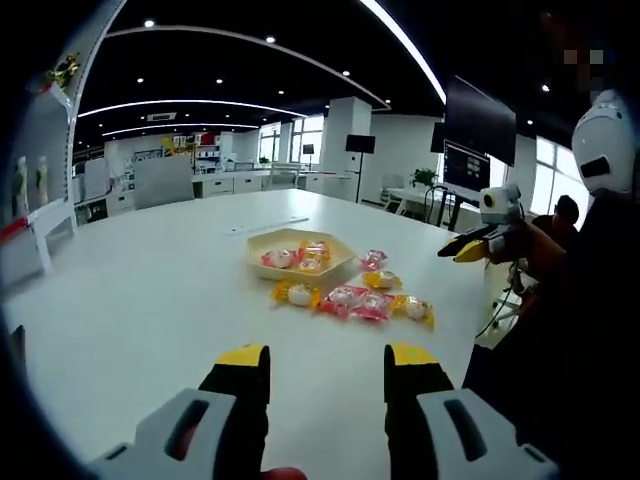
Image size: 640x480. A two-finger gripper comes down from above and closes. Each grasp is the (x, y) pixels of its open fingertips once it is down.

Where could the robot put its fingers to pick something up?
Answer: [[364, 271], [395, 294]]

